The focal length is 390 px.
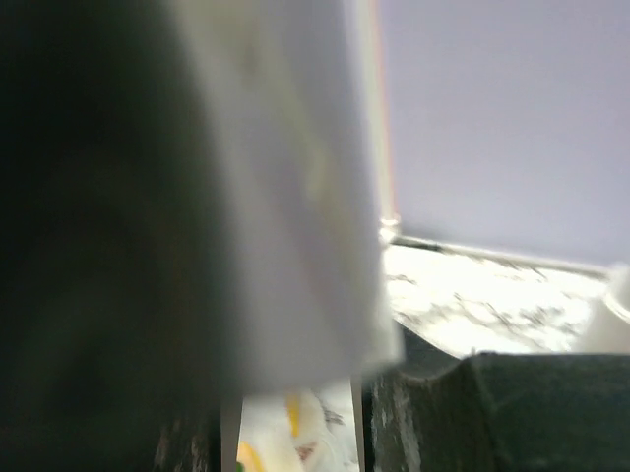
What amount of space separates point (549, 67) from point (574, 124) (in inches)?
3.18

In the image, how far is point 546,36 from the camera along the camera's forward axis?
0.420 metres

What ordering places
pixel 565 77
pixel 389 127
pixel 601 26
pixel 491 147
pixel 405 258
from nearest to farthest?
pixel 601 26 → pixel 565 77 → pixel 491 147 → pixel 389 127 → pixel 405 258

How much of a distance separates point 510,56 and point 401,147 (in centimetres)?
19.0

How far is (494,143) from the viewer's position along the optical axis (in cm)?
52.8

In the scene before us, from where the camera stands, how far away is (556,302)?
0.558 meters

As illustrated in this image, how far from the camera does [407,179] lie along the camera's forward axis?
63.1 cm

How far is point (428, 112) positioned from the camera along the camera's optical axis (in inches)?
21.11

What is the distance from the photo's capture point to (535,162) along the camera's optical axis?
0.523m

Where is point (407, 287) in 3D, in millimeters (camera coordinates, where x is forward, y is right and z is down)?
(634, 146, 80)

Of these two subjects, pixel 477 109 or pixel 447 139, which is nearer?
pixel 477 109

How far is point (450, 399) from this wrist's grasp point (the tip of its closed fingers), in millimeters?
119

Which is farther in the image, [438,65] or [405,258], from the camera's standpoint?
[405,258]

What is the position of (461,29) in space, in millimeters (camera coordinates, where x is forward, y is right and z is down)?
(450, 169, -247)

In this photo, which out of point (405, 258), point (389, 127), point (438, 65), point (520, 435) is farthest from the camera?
point (405, 258)

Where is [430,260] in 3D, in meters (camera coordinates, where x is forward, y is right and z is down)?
(0.666, 0.194, 0.037)

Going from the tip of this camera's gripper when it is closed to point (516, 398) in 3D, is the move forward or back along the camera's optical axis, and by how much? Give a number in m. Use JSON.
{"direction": "back", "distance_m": 0.117}

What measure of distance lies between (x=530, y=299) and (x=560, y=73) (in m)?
0.313

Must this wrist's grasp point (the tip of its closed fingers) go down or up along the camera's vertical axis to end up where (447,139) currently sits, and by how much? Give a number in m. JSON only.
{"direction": "up", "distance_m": 0.163}

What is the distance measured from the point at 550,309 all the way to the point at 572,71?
1.049ft

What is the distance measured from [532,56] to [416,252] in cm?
34.7

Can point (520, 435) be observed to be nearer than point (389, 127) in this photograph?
Yes

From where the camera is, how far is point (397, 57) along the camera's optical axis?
1.649 feet

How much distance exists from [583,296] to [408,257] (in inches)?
10.45

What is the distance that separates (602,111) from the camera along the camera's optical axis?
44.7 centimetres

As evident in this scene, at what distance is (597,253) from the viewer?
1.898 feet

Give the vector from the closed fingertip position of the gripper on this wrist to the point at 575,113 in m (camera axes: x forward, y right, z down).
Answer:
(0.311, 0.317, -0.171)
